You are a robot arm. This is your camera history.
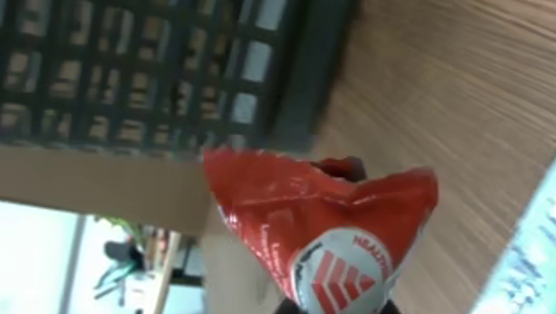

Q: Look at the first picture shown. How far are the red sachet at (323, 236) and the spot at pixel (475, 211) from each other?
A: around 13.6 cm
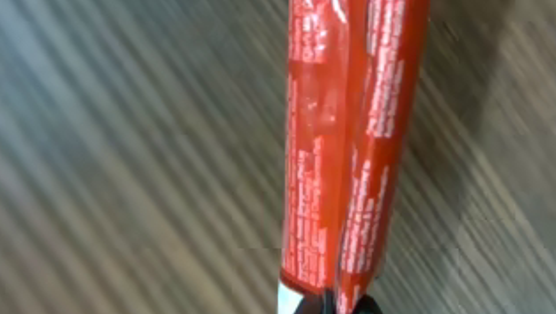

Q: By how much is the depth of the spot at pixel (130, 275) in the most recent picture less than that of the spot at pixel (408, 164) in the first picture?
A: 11.6 cm
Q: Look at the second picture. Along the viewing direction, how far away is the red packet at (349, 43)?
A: around 9.1 cm
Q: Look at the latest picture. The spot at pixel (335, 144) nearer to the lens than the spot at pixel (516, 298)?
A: yes
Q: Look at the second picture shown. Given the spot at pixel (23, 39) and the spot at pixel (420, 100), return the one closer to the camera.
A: the spot at pixel (420, 100)
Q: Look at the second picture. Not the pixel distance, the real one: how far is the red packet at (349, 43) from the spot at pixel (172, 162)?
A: around 6.1 cm
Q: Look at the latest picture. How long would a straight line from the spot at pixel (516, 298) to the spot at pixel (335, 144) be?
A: around 6.1 cm
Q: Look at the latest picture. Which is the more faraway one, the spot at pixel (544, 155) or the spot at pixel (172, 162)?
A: the spot at pixel (172, 162)
